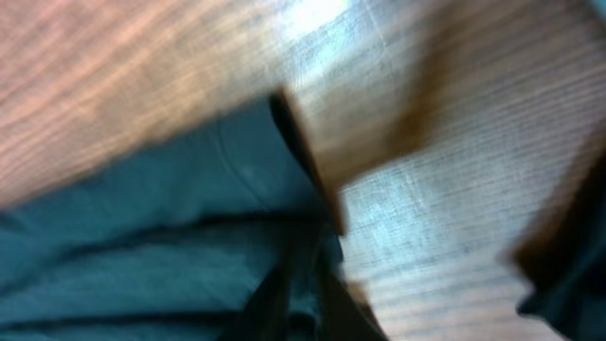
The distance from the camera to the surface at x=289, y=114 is 4 inches.
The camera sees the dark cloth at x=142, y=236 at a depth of 6 inches.
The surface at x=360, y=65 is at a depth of 4 inches.
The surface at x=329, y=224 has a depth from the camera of 5 inches.
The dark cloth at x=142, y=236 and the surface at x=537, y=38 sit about 7 inches from each other.
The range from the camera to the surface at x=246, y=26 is 4 inches.
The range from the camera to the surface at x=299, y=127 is 4 inches.
